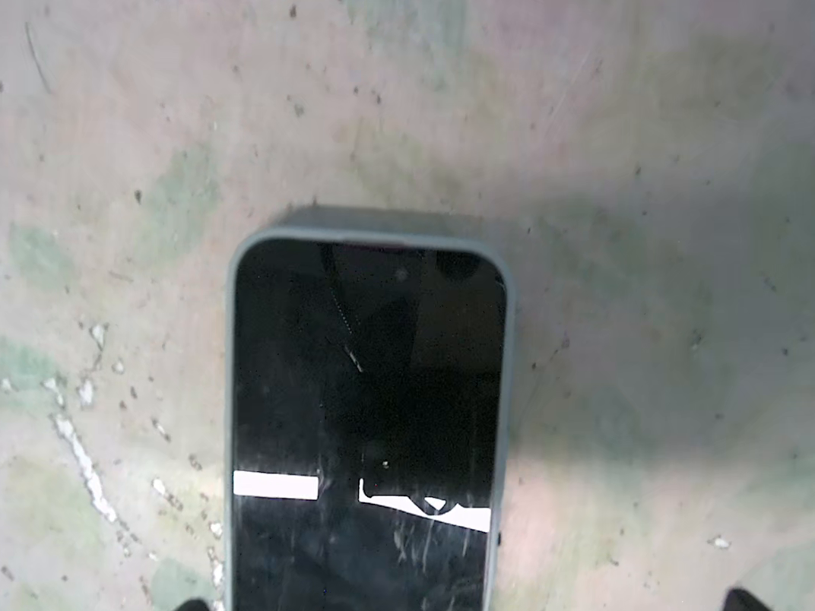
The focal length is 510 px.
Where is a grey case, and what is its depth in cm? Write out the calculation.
Position in the image: (372, 490)
Endpoints: (225, 482), (503, 488)
Apparent span = √((503 - 225)² + (488 - 482)²) = 278 px
Physical span ≈ 7.6 cm
Depth = focal length · physical span / apparent span = 510 · 7.6 / 278 = 13.9 cm
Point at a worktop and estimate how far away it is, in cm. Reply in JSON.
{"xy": [705, 403], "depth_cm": 14.9}
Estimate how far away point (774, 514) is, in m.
0.153
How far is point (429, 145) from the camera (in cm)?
13.9
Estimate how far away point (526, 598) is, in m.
0.155
